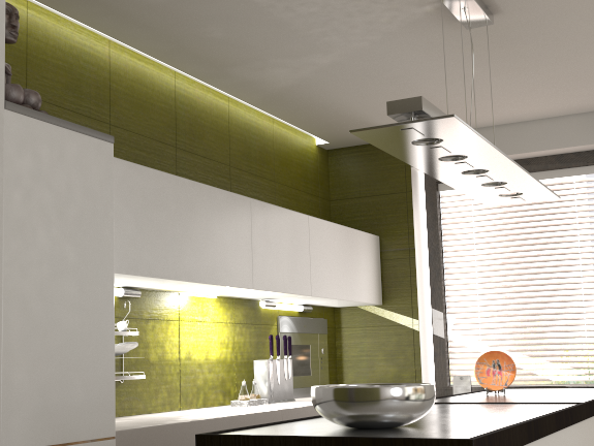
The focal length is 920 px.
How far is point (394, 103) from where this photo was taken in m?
2.81

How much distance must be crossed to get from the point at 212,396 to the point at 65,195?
1.87 meters

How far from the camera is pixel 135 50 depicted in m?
4.11

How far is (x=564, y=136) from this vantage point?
5.42 metres

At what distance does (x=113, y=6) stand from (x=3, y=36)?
0.88 metres

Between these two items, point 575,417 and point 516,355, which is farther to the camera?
point 516,355

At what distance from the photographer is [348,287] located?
528 cm

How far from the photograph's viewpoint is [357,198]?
593 centimetres

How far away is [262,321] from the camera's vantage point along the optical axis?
5006 millimetres

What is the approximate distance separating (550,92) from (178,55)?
6.71ft

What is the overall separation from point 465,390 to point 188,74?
254 cm

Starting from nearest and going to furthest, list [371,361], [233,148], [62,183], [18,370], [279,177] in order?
[18,370] → [62,183] → [233,148] → [279,177] → [371,361]

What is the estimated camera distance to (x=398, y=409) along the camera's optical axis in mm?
2181

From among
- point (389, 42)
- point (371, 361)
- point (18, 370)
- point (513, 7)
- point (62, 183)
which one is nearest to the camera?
point (18, 370)

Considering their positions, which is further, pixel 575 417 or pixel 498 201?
pixel 498 201

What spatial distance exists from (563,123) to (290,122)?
5.20 feet

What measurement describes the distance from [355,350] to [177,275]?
239cm

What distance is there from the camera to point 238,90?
4.64m

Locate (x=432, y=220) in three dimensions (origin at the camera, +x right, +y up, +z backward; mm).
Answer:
(852, 16, -5860)

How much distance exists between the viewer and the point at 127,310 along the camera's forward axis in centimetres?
389

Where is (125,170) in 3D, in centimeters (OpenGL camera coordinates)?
(-64, 20, -341)

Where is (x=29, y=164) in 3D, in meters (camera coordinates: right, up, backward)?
(-0.81, 0.18, -2.73)

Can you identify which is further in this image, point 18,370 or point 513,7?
point 513,7
